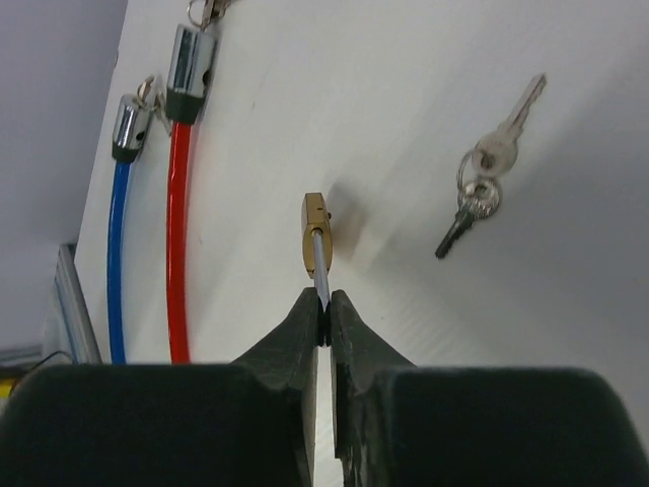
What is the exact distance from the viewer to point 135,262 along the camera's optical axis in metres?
0.386

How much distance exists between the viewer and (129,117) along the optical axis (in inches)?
13.12

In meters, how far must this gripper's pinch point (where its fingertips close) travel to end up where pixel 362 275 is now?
0.036

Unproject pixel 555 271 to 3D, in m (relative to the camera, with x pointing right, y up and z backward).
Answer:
(0.071, -0.007, -0.124)

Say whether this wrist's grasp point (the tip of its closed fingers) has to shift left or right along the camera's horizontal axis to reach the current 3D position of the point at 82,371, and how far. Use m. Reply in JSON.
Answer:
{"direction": "left", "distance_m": 0.021}

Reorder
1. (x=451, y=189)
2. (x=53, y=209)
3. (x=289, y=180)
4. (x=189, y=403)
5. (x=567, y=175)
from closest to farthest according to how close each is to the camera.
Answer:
1. (x=189, y=403)
2. (x=567, y=175)
3. (x=451, y=189)
4. (x=289, y=180)
5. (x=53, y=209)

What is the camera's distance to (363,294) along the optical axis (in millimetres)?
180

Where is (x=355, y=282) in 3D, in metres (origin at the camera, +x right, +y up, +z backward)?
(0.013, -0.016, -0.183)

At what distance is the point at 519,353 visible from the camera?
13.2cm

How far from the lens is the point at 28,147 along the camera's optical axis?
1.615 feet

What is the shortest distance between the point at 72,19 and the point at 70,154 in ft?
0.569

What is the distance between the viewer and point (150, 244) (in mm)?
357

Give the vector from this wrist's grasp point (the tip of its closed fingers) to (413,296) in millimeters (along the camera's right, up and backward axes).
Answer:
(35, -1, -12)

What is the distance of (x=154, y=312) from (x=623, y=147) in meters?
0.354

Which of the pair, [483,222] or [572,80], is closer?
[572,80]

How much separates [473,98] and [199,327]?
24.2 centimetres

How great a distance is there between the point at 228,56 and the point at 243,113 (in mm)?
43

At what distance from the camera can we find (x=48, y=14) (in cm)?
41.0

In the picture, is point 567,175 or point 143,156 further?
point 143,156

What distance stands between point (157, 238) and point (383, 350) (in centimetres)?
30.5

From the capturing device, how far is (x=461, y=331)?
5.78 inches

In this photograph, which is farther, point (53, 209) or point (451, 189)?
point (53, 209)

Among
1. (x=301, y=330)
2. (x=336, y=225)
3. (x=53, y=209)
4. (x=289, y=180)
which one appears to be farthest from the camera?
(x=53, y=209)

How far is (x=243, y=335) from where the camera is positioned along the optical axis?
252 mm

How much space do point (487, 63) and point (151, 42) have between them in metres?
0.314

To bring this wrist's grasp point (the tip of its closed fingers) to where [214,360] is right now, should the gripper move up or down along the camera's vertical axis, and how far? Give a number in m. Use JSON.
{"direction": "down", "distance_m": 0.061}

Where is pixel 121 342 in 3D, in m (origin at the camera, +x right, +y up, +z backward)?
(-0.220, -0.100, -0.419)
